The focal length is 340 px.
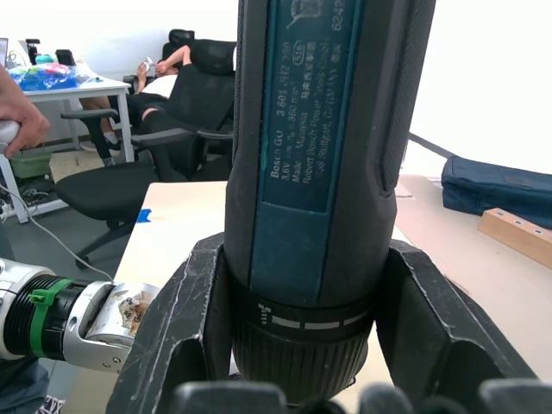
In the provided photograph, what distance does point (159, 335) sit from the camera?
58 millimetres

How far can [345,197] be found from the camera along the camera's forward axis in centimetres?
6.1

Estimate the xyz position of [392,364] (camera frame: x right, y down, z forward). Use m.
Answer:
(0.025, 0.035, 0.075)

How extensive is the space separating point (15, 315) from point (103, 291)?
5.3 cm

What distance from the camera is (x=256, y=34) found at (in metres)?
0.059

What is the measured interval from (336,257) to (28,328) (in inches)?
9.71

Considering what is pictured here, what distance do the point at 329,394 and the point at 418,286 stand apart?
0.128 feet

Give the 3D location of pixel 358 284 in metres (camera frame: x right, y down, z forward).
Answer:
(0.016, 0.016, 0.070)

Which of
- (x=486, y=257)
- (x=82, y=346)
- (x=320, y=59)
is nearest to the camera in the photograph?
(x=320, y=59)

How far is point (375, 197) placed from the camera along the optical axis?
2.46 inches

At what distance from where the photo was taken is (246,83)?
2.42 inches

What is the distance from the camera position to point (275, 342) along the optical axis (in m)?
0.074

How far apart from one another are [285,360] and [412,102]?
2.36 inches

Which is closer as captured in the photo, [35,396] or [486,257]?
[486,257]

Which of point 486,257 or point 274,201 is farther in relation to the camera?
point 486,257

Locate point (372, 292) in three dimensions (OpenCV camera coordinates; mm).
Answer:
(21, 19, 75)

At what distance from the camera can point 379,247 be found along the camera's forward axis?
6.9 centimetres

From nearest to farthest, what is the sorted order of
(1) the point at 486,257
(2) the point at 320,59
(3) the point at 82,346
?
(2) the point at 320,59 < (3) the point at 82,346 < (1) the point at 486,257

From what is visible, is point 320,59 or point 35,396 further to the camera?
point 35,396

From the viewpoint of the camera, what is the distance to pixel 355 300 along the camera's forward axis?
0.071 metres

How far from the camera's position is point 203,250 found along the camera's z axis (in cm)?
7.7

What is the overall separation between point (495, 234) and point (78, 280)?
0.535 m
